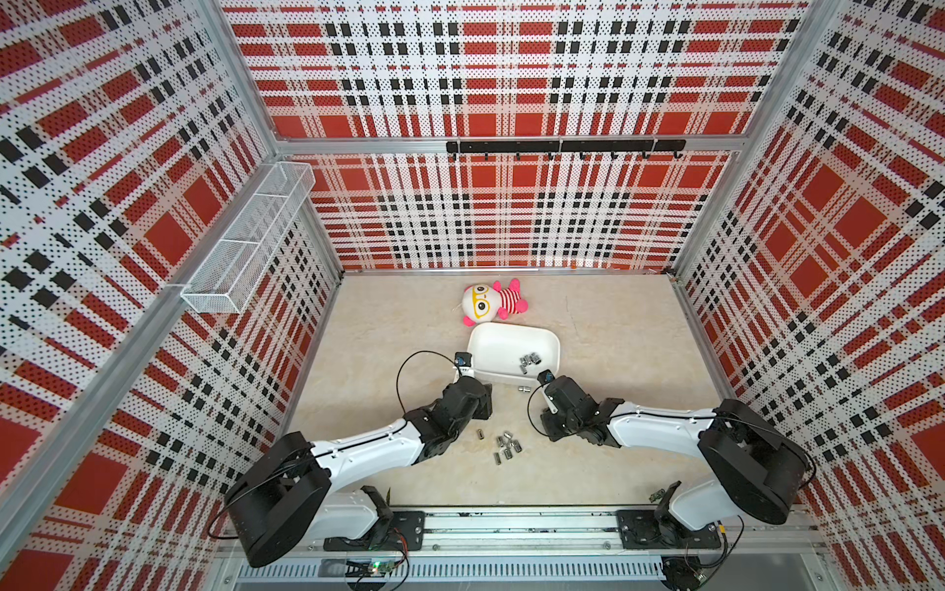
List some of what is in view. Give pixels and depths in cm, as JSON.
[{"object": "black hook rail", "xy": [484, 147], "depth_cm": 89.8}, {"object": "pink striped plush doll", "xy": [481, 303], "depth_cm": 105.4}]
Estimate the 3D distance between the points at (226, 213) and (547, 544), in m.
0.95
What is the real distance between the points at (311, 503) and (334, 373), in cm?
62.1
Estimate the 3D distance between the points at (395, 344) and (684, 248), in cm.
98.7
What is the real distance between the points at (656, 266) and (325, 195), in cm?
109.8
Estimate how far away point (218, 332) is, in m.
0.74
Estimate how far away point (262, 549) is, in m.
0.41
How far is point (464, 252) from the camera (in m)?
1.25
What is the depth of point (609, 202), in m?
1.09
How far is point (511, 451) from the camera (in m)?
0.85
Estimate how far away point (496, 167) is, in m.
0.99
